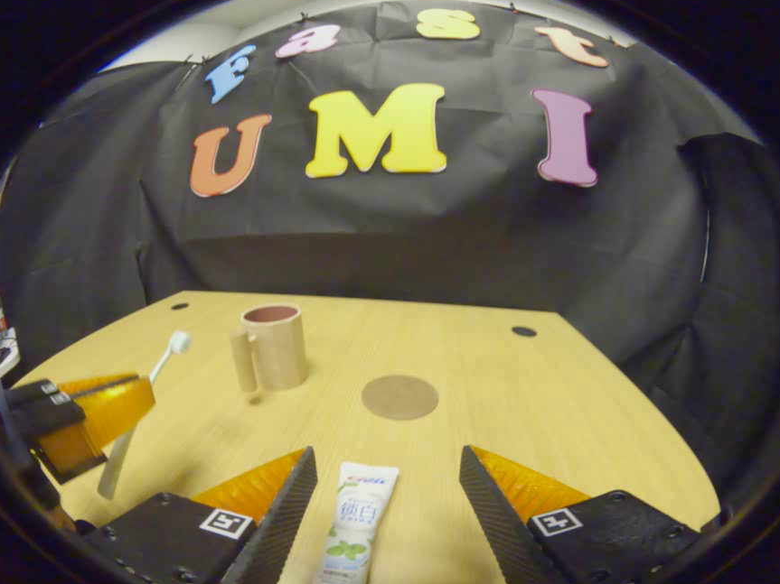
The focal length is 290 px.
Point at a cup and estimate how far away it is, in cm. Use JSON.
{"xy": [273, 347], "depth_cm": 31.7}
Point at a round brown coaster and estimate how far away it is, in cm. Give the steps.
Location: (399, 396)
Edges: (361, 397), (438, 397)
Size in the image = 438 − 361 = 77 px
Real size ≈ 9.2 cm
Depth = focal length × real size / size in the image = 290 × 9.2 / 77 = 34.6 cm
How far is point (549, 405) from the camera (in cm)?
30.7
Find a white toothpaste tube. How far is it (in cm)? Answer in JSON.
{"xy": [353, 535], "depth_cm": 14.6}
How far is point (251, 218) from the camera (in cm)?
69.3
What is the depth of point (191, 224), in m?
0.725
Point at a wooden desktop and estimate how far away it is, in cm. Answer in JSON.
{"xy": [569, 418], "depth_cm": 27.9}
